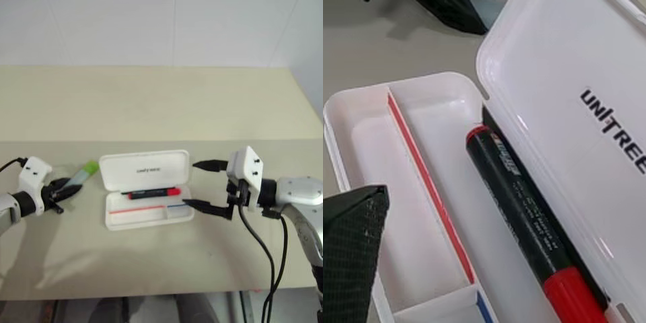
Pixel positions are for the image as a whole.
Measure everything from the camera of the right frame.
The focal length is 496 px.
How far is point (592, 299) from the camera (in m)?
0.203
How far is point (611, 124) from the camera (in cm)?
21.6
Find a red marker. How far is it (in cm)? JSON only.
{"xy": [538, 233], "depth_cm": 21.9}
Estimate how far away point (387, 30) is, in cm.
33.9
